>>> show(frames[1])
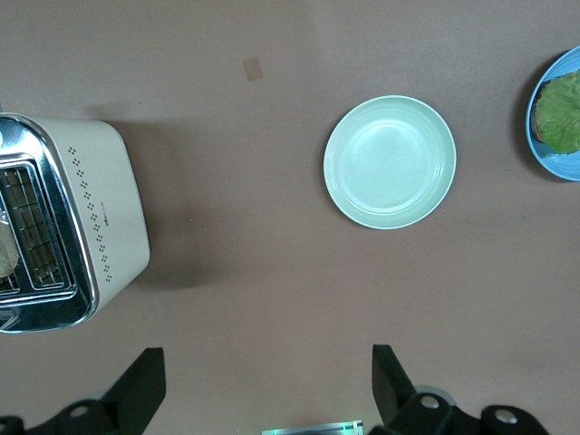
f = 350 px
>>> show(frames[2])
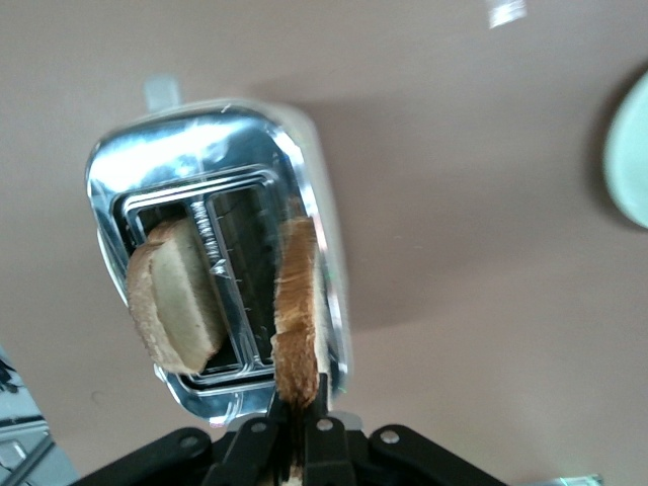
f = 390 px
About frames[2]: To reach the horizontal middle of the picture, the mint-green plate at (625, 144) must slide left.
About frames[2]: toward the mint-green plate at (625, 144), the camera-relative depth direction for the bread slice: farther
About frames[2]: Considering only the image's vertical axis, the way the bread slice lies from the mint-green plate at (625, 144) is down.
